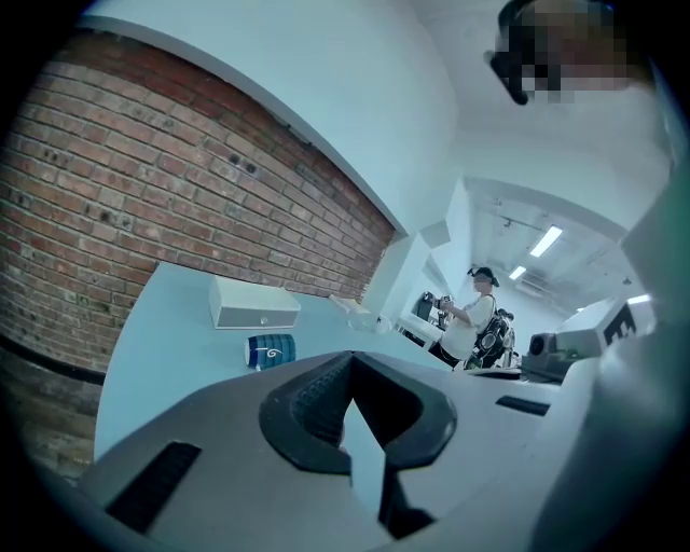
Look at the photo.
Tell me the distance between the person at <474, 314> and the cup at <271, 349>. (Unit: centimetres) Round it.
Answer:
About 163 cm
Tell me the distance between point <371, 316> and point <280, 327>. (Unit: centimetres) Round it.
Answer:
About 70 cm
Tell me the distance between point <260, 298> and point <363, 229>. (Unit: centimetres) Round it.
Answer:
About 78 cm
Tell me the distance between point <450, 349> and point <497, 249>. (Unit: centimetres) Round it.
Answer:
About 390 cm
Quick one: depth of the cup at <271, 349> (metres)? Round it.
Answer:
About 0.28 m
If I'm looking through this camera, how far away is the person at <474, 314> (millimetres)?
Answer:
About 1232 mm
